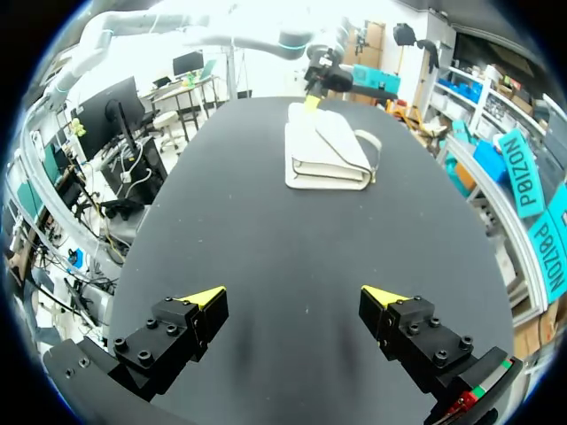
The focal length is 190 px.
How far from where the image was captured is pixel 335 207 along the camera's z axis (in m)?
0.278

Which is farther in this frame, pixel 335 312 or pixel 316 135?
pixel 316 135

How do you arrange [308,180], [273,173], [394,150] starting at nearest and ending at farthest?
[308,180] < [273,173] < [394,150]

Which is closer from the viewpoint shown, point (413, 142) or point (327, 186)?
point (327, 186)

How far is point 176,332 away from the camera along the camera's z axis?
0.184 feet

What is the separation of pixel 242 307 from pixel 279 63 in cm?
306.3

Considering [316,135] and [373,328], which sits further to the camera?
[316,135]

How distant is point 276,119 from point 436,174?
470 mm

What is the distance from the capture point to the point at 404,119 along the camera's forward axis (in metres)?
2.611

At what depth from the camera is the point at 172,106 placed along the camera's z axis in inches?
96.49

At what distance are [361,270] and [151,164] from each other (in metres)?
1.431

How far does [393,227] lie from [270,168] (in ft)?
0.768

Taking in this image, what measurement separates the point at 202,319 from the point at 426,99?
3953 mm

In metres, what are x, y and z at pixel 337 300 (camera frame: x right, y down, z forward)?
(0.049, 0.090, 0.193)

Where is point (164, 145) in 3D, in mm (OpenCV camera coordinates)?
(-1736, -1001, 1943)

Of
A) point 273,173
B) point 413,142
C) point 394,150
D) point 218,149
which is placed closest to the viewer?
point 273,173

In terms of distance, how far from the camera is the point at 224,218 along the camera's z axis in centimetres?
25.8

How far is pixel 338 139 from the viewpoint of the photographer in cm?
29.6

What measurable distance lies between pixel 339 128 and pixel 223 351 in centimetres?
39.3

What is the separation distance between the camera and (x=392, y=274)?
21.2 cm

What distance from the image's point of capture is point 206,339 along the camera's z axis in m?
0.076

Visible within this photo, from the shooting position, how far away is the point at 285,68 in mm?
2134

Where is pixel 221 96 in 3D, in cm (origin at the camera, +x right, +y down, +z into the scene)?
(-115.4, -200.0, 238.8)
